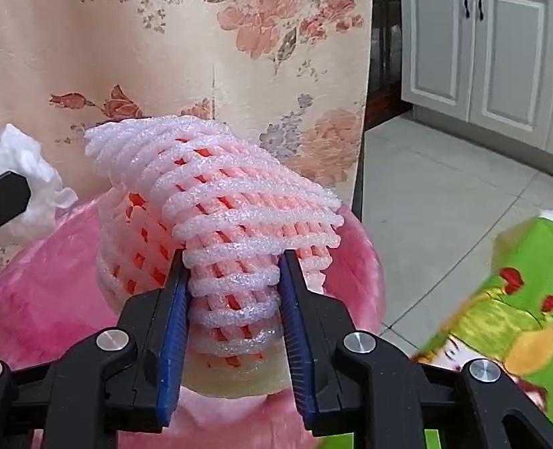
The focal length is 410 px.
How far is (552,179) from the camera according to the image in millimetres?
1425

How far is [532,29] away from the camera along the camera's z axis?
118.2cm

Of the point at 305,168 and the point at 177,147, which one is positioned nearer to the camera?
the point at 177,147

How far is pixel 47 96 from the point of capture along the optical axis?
318 millimetres

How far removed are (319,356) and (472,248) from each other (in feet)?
4.22

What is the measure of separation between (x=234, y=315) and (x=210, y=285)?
0.41 inches

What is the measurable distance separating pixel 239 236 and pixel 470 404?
0.07 meters

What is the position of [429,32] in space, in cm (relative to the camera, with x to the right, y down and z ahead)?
(68.0, -79.3, 155.5)

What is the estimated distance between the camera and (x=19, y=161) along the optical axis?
0.501ft

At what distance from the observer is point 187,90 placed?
0.35 meters

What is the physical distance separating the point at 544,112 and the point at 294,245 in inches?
63.99

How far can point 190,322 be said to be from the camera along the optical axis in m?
0.11

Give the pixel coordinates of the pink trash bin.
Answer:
[41,295]

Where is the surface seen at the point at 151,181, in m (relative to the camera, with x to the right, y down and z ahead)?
(-0.035, -0.012, 0.112)

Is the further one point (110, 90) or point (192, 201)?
point (110, 90)

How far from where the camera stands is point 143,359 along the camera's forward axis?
0.08 meters

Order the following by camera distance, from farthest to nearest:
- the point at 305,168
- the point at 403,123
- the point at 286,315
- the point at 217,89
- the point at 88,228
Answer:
the point at 403,123, the point at 305,168, the point at 217,89, the point at 88,228, the point at 286,315

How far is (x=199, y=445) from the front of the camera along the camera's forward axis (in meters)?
0.15
